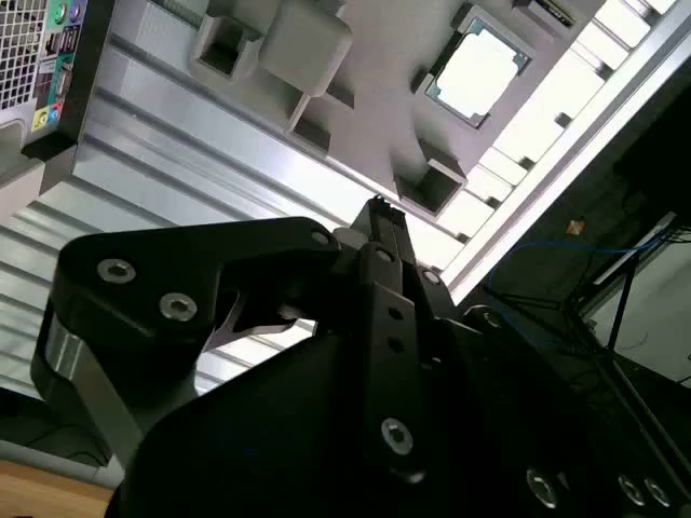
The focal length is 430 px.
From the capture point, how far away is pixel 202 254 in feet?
0.308

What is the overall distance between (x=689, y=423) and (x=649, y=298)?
0.644 metres

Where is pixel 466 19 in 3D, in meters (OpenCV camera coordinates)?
(0.077, -0.148, 0.266)

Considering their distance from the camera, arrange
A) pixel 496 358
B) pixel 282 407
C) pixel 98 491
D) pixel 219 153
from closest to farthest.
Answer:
1. pixel 282 407
2. pixel 496 358
3. pixel 219 153
4. pixel 98 491

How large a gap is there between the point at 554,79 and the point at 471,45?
0.241ft

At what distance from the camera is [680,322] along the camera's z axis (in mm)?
1327

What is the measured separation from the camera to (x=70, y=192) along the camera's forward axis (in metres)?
0.349

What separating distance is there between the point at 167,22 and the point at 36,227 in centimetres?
21.4

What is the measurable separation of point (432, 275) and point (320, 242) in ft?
0.130

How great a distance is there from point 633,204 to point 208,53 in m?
1.339

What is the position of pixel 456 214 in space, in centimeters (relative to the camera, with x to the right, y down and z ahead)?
(9.5, -3.5, 36.1)

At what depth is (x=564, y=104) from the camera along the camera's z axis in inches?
12.21

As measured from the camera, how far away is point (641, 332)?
1352 millimetres

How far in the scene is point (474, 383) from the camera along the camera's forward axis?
8.7 cm

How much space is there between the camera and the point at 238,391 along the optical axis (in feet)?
0.231

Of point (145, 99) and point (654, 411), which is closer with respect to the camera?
point (145, 99)

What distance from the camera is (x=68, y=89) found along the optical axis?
29.0 centimetres

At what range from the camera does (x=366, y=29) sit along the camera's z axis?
0.917 feet

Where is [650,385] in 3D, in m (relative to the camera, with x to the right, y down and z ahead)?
(1.114, 0.473, 1.537)

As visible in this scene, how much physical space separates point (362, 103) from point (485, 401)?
0.262 m

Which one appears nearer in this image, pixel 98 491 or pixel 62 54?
pixel 62 54

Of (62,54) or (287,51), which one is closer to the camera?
(287,51)

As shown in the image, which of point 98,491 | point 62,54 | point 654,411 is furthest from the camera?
point 654,411
